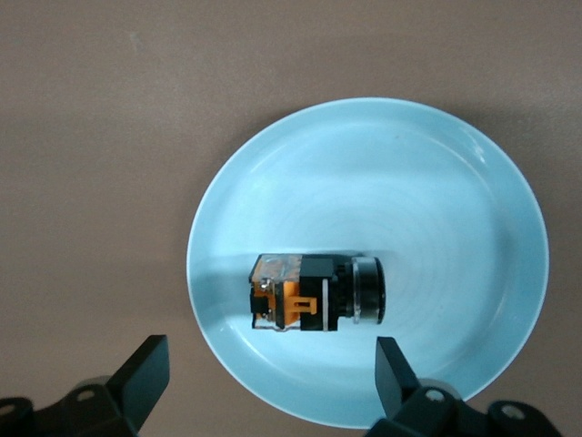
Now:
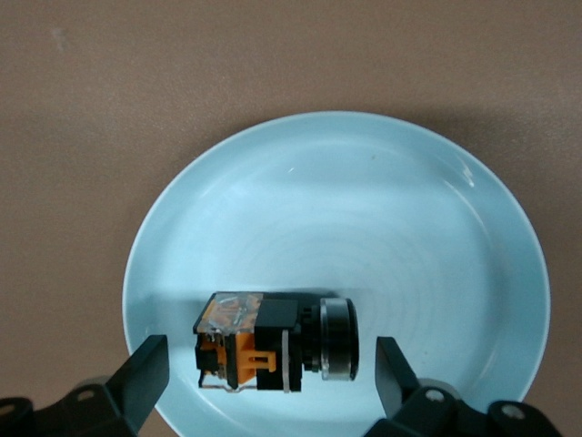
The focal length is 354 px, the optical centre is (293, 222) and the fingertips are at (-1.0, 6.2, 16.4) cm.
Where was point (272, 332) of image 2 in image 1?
[314, 280]
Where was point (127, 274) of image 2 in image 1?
[190, 240]
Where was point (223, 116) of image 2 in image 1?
[269, 104]
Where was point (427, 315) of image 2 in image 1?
[443, 274]
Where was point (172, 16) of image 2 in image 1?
[228, 19]
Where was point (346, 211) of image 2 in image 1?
[374, 184]
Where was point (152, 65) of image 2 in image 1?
[210, 60]
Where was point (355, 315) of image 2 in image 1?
[382, 270]
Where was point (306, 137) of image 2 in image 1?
[340, 120]
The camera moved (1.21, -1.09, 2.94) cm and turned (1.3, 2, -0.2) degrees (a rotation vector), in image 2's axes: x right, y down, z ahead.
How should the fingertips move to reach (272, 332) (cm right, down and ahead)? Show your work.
In image 1: (314, 280)
Lens distortion: small
With the camera's turn undone = (314, 280) rotated by (-1.3, -2, 0.2) degrees = (301, 288)
Parallax in y = 288 - 332 = -44 px
Pixels from centre = 288 - 222 = 66 px
Depth = (focal length * move down - pixels from centre * move ahead) / parallax = (354 * (-1.09) - 66 * 2.94) / (-44) = (-385.86 - 194.04) / (-44) = -579.9 / (-44) = 13.2 cm
Right of the camera = (x - centre x) * depth / focal length = (272 - 293) * 13.2 / 354 = -0.8 cm
Down from the camera = (y - centre y) * depth / focal length = (332 - 222) * 13.2 / 354 = 4.1 cm
Offset = (right, down, depth) - fingertips = (-0.8, 4.1, 13.2) - (-1.0, 6.2, 16.4) = (0.2, -2.1, -3.2) cm
Between the fingers? no
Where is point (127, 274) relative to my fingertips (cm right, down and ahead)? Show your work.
In image 1: (190, 240)
Lens distortion: small
With the camera's turn undone = (190, 240) rotated by (-1.3, -2, 0.2) degrees = (176, 248)
Parallax in x = 176 - 127 = 49 px
Pixels from centre = 176 - 293 = -117 px
Depth = (focal length * move right - pixels from centre * move ahead) / parallax = (354 * 1.21 - (-117) * 2.94) / 49 = (428.34 - (-343.98)) / 49 = 772.32 / 49 = 15.8 cm
Right of the camera = (x - centre x) * depth / focal length = (127 - 293) * 15.8 / 354 = -7.4 cm
Down from the camera = (y - centre y) * depth / focal length = (274 - 222) * 15.8 / 354 = 2.3 cm
Offset = (right, down, depth) - fingertips = (-7.4, 2.3, 15.8) - (-1.0, 6.2, 16.4) = (-6.4, -3.9, -0.6) cm
Between the fingers? no
